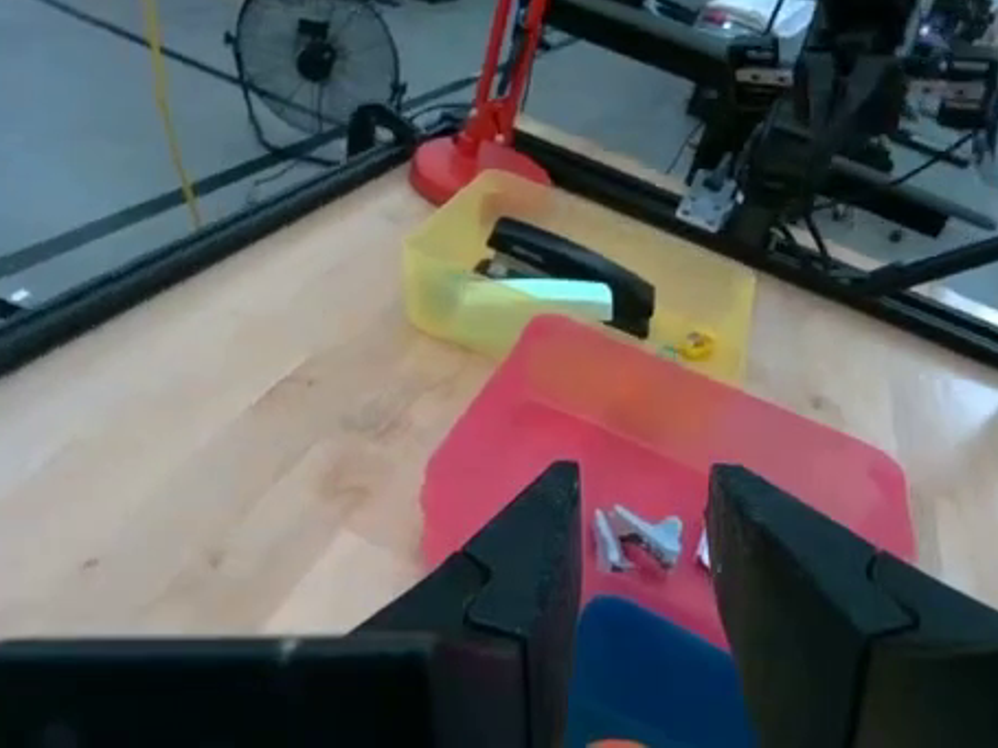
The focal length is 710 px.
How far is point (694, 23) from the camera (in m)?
1.083
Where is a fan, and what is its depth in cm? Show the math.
Position in the image: (312, 42)
Edge pixels: (239, 72), (389, 31)
Size in the image = √((389 − 239)² + (72 − 31)²) = 156 px
Real size ≈ 56.8 cm
Distance from the camera = focal length × real size / size in the image = 710 × 56.8 / 156 = 258.5 cm
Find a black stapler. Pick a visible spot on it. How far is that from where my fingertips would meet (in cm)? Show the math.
Where the fingertips would meet: at (639, 485), depth ≈ 11.0 cm
Black stapler: at (536, 253), depth ≈ 57.0 cm
Ahead = object depth − fingertip depth = 57.0 − 11.0 = 46.0 cm
Right of the fingertips ≈ -4.0 cm
Down from the fingertips ≈ -10.5 cm
Distance = √(ahead² + right² + down²) = √(46.0² + (-4.0)² + (-10.5)²) = 47.4 cm
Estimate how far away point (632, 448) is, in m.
0.490
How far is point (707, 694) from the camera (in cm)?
31.2
